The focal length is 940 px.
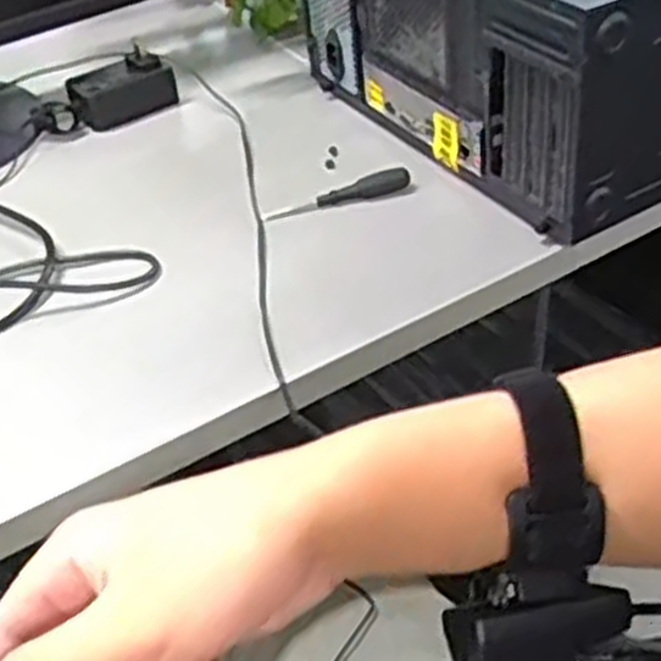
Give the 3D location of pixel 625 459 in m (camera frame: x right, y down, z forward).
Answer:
(0.108, 0.047, 0.342)

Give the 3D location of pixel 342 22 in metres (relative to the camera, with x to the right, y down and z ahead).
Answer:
(0.010, -0.254, 0.768)

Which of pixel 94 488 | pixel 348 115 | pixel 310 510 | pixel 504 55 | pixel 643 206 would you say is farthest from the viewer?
pixel 348 115

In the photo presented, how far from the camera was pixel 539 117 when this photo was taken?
0.596 m

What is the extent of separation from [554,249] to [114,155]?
0.368 meters

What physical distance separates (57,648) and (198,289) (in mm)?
364

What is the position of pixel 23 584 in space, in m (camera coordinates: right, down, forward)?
(-0.105, 0.087, 0.339)

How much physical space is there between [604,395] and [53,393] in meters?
0.361

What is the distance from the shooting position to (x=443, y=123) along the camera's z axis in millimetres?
696

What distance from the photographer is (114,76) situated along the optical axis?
83.3cm

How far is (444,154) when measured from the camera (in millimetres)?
713

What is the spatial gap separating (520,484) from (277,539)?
89 millimetres

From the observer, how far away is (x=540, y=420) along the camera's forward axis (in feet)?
1.127

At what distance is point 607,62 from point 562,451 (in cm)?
31.3

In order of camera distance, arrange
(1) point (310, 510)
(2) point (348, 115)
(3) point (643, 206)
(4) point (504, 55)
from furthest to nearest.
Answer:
(2) point (348, 115) → (3) point (643, 206) → (4) point (504, 55) → (1) point (310, 510)

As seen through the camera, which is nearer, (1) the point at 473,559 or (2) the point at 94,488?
(1) the point at 473,559

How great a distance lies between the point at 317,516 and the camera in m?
0.320

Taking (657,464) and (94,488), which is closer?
(657,464)

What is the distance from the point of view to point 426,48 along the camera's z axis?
0.666 meters

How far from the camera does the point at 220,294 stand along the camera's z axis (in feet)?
2.067

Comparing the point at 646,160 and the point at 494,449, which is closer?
the point at 494,449

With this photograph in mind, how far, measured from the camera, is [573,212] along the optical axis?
62.1 centimetres

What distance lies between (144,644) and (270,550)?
4.6cm
